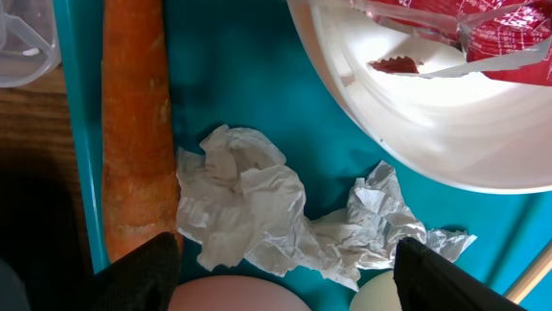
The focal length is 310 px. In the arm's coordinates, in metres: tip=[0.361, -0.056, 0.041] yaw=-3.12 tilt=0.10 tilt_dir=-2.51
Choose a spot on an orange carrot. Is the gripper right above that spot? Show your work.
Orange carrot: at (134, 109)
Going straight down, the gripper lands at: (280, 199)
Gap right in the picture ~ -0.047 m
Gap up in the picture ~ 0.038 m
Picture right, in the arm's axes = (cos(yaw), sin(yaw)) = (cos(-3.12), sin(-3.12)) = (-1.000, -0.022)
Picture up, in the arm's axes = (-sin(yaw), cos(yaw)) = (0.022, -1.000)
Move = gap right * picture right + gap up * picture up = -0.047 * (-1.000, -0.022) + 0.038 * (0.022, -1.000) = (0.048, -0.037) m
Goal = tip + move = (0.361, -0.056) + (0.048, -0.037) = (0.409, -0.093) m
Distance to move = sqrt(0.048**2 + (-0.037)**2) = 0.061 m
Lined up (within 0.02 m)? 0.061 >= 0.02, so no
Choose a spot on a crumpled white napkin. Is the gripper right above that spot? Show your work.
Crumpled white napkin: at (268, 216)
Going straight down, the gripper lands at: (280, 199)
Gap right in the picture ~ -0.005 m
Gap up in the picture ~ -0.006 m
Picture right, in the arm's axes = (cos(yaw), sin(yaw)) = (cos(-3.12), sin(-3.12)) = (-1.000, -0.022)
Picture up, in the arm's axes = (-sin(yaw), cos(yaw)) = (0.022, -1.000)
Move = gap right * picture right + gap up * picture up = -0.005 * (-1.000, -0.022) + (-0.006) * (0.022, -1.000) = (0.005, 0.006) m
Goal = tip + move = (0.361, -0.056) + (0.005, 0.006) = (0.366, -0.050) m
Distance to move = sqrt(0.005**2 + 0.006**2) = 0.008 m
Lined up (within 0.02 m)? 0.008 < 0.02, so yes
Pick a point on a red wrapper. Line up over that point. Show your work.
Red wrapper: at (459, 4)
Going straight down, the gripper lands at: (280, 199)
Gap right in the picture ~ 0.049 m
Gap up in the picture ~ 0.070 m
Picture right, in the arm's axes = (cos(yaw), sin(yaw)) = (cos(-3.12), sin(-3.12)) = (-1.000, -0.022)
Picture up, in the arm's axes = (-sin(yaw), cos(yaw)) = (0.022, -1.000)
Move = gap right * picture right + gap up * picture up = 0.049 * (-1.000, -0.022) + 0.070 * (0.022, -1.000) = (-0.047, -0.071) m
Goal = tip + move = (0.361, -0.056) + (-0.047, -0.071) = (0.314, -0.127) m
Distance to move = sqrt((-0.047)**2 + (-0.071)**2) = 0.085 m
Lined up to begin with (within 0.02 m)? 0.085 >= 0.02, so no
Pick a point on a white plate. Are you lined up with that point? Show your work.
White plate: at (441, 118)
Going straight down, the gripper lands at: (280, 199)
Gap right in the picture ~ 0.065 m
Gap up in the picture ~ 0.029 m
Picture right, in the arm's axes = (cos(yaw), sin(yaw)) = (cos(-3.12), sin(-3.12)) = (-1.000, -0.022)
Picture up, in the arm's axes = (-sin(yaw), cos(yaw)) = (0.022, -1.000)
Move = gap right * picture right + gap up * picture up = 0.065 * (-1.000, -0.022) + 0.029 * (0.022, -1.000) = (-0.064, -0.030) m
Goal = tip + move = (0.361, -0.056) + (-0.064, -0.030) = (0.297, -0.086) m
Distance to move = sqrt((-0.064)**2 + (-0.030)**2) = 0.071 m
Lined up (within 0.02 m)? 0.071 >= 0.02, so no
